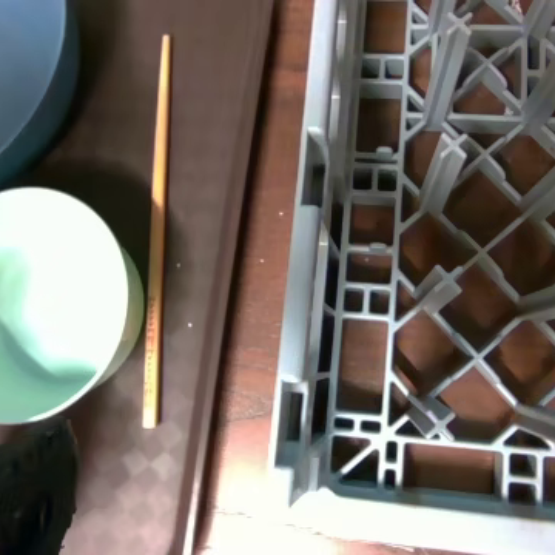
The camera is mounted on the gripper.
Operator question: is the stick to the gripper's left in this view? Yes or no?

yes

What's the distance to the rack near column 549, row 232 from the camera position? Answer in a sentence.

The range from the camera to the rack is 26.0 centimeters.

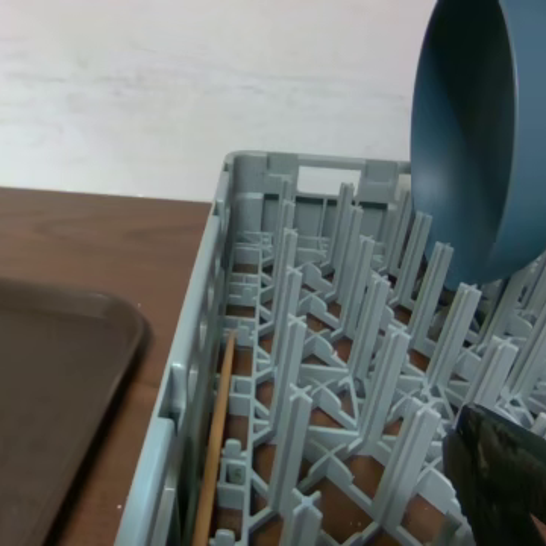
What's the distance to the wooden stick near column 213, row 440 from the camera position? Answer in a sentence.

The range from the camera to the wooden stick near column 213, row 440 is 27.4 centimeters.

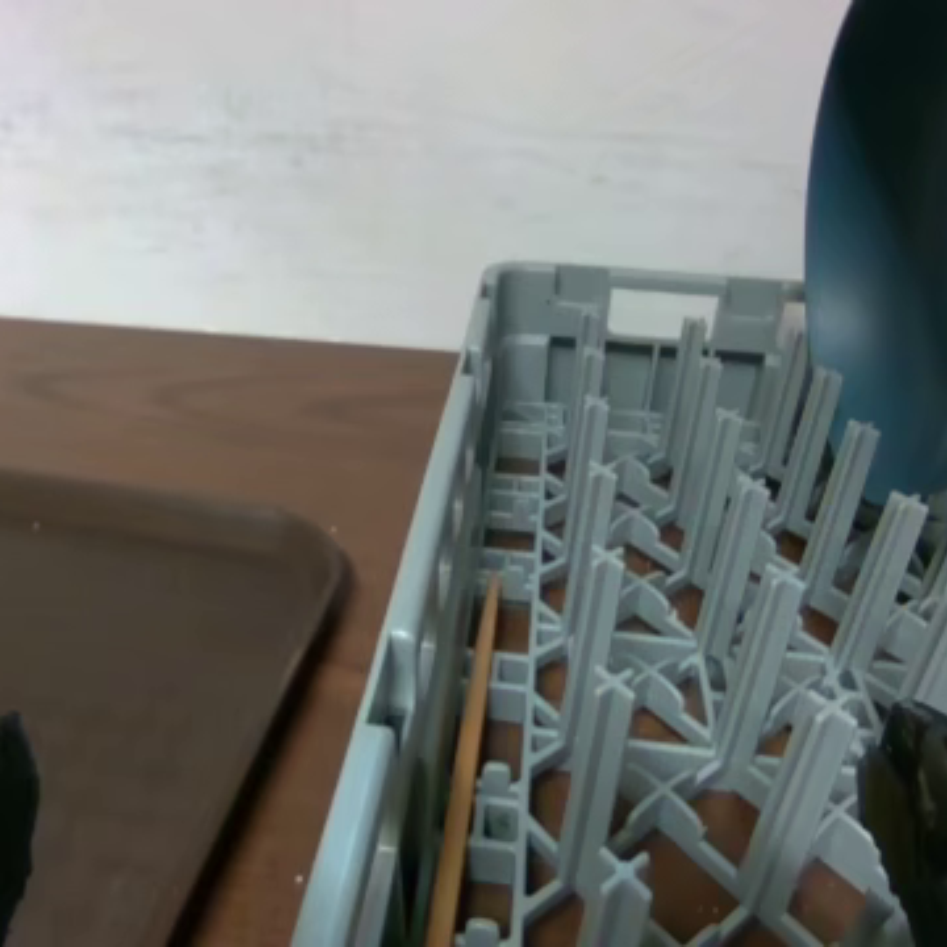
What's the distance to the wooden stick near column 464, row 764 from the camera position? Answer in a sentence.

The range from the camera to the wooden stick near column 464, row 764 is 27.5 centimeters.

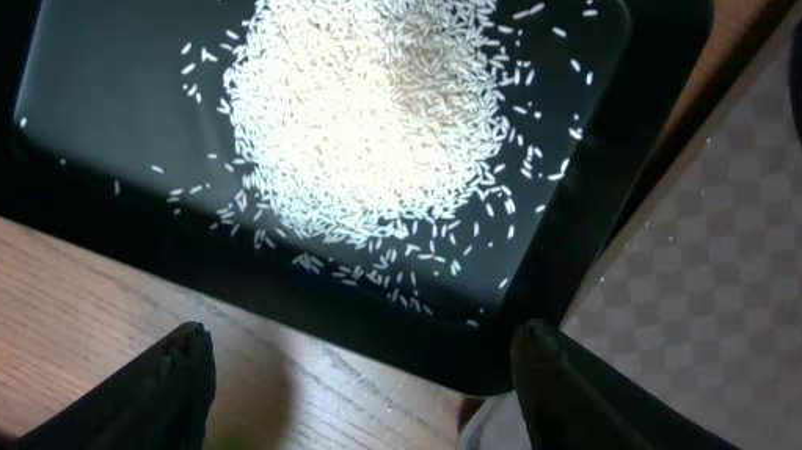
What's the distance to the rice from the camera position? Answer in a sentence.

The range from the camera to the rice is 22.2 centimeters.

